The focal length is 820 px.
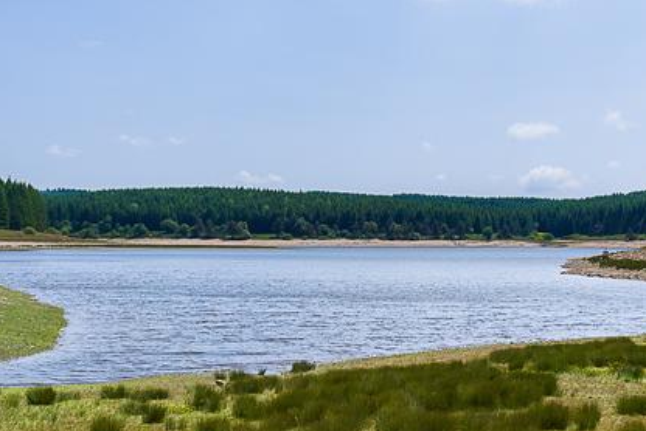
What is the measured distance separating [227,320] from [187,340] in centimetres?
905

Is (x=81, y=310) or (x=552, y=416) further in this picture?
(x=81, y=310)

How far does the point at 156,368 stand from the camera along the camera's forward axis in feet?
100

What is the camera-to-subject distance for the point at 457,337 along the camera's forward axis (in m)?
41.6

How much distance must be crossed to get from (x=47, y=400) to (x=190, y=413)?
4053 millimetres

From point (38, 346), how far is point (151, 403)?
16.5m

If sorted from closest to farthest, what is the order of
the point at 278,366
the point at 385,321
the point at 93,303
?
the point at 278,366
the point at 385,321
the point at 93,303

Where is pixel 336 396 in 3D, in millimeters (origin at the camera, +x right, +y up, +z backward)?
(352, -4637, -20858)

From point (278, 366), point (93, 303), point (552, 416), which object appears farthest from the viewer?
point (93, 303)

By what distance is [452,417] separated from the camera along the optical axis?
17.4 metres

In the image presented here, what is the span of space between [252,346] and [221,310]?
1672cm

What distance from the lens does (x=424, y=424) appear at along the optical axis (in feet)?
55.5

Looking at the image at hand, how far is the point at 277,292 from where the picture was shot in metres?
71.0

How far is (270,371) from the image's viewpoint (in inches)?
1177

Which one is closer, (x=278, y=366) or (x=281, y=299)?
(x=278, y=366)

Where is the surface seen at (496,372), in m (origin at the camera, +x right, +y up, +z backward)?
(5.11, -4.67, -23.99)

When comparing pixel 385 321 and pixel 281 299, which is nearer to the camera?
pixel 385 321

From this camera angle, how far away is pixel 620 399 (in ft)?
63.6

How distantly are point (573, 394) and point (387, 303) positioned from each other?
4162 cm

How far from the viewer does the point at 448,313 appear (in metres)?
54.1

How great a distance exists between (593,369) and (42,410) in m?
15.9

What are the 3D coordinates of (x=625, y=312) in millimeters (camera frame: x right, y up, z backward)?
(19706, -6384, -52915)

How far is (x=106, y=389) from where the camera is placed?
23.3 meters
